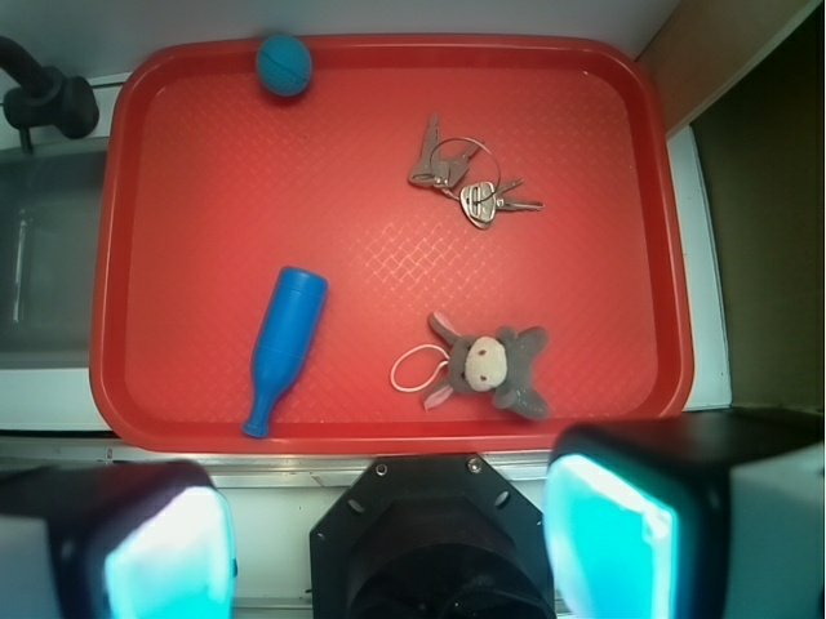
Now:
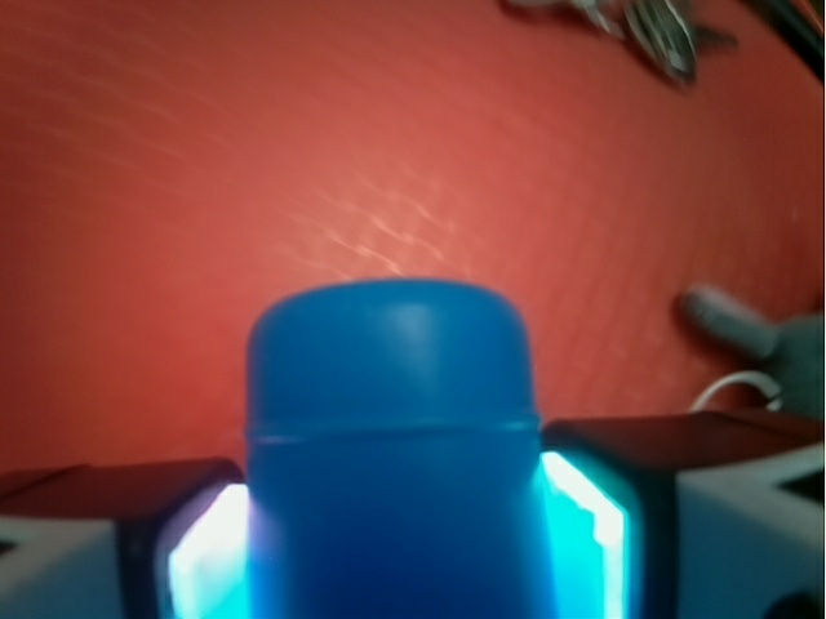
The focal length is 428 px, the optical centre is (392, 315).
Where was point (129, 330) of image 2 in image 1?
[244, 265]
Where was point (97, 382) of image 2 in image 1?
[229, 279]
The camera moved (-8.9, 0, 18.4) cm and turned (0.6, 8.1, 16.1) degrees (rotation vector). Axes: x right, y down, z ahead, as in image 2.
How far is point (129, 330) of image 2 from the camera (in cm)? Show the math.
In image 1: (244, 265)
Lens distortion: small
Without the rotation = (244, 265) rotated by (-0.6, -8.1, -16.1) degrees = (165, 321)
Parallax in x = 165 - 129 = 36 px
Pixels from centre = 165 - 392 = -227 px
Depth = (focal length × move right - pixels from centre × move ahead) / parallax = (428 × (-8.9) - (-227) × 18.4) / 36 = (-3809.2 - (-4176.8)) / 36 = 367.6 / 36 = 10.2 cm
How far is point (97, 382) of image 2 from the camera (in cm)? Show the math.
In image 1: (229, 279)
Lens distortion: too large to triangulate
Estimated depth ≈ 9.8 cm
